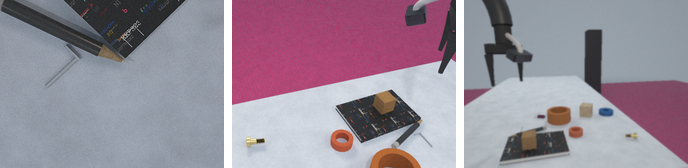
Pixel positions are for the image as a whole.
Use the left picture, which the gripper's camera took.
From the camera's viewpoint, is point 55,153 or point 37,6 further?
point 55,153

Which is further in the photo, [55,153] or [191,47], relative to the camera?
[55,153]

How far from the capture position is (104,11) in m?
0.26

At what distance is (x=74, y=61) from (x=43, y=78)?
42mm

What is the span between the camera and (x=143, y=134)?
1.062 feet

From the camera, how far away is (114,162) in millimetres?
341

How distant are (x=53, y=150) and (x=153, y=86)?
0.15 metres

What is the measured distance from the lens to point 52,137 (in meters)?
0.33

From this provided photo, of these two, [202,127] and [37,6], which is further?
[202,127]

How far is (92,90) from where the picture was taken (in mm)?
304

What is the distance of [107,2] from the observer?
0.837 feet

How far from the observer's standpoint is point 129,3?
0.26 meters

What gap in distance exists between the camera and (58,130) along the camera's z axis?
1.067 ft

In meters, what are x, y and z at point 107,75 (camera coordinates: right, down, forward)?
(-0.004, -0.009, 0.296)

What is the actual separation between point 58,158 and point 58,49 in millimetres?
139

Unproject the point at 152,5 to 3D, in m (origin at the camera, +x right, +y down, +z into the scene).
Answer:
(0.038, -0.073, 0.255)

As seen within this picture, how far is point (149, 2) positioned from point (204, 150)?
7.58 inches
